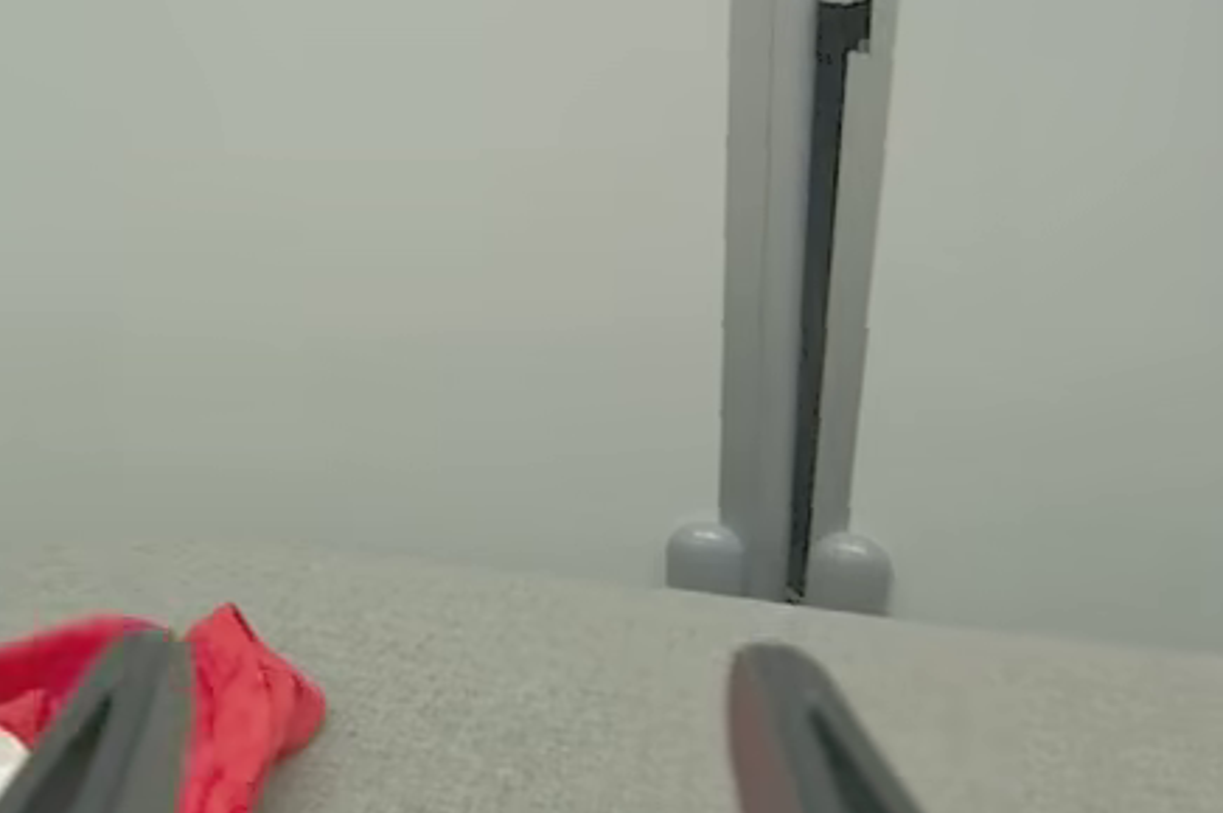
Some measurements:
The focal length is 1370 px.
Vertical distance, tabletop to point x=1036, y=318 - 0.0 cm
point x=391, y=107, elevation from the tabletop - 9.1 cm
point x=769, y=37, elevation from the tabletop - 11.8 cm
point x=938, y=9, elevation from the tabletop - 12.7 cm
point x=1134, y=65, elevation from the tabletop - 10.6 cm
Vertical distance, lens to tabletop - 18.9 cm
